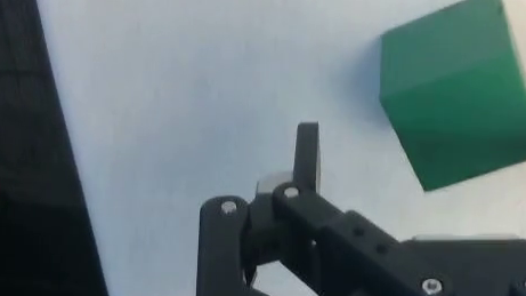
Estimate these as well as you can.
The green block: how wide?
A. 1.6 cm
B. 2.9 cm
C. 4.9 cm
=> C
